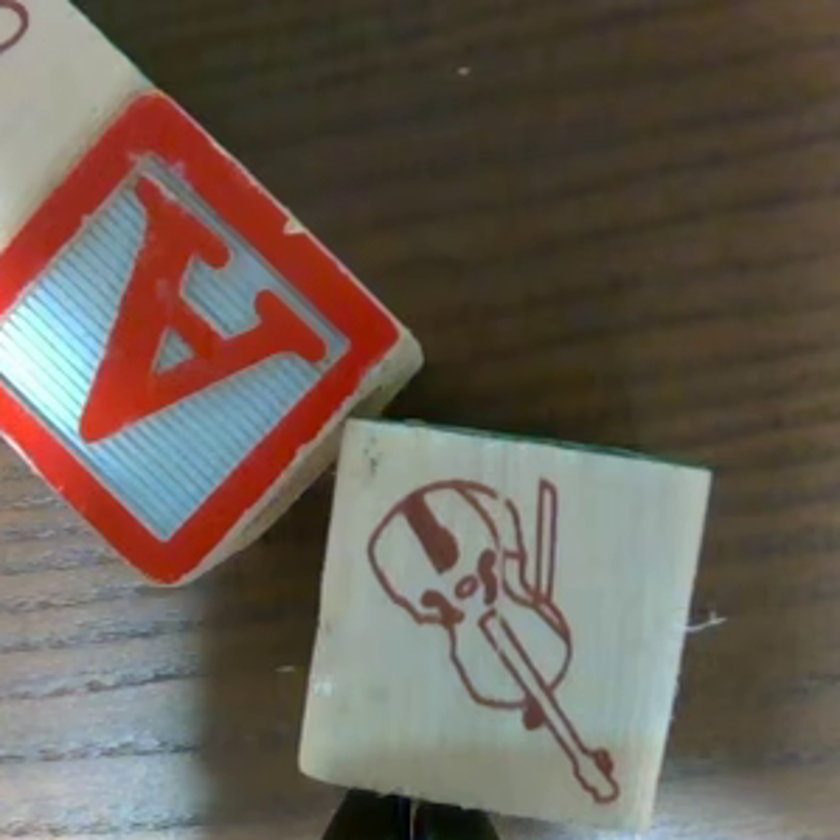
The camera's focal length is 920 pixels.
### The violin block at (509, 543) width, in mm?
I'd estimate 29 millimeters.

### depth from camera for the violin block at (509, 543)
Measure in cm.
Roughly 7.3 centimeters.

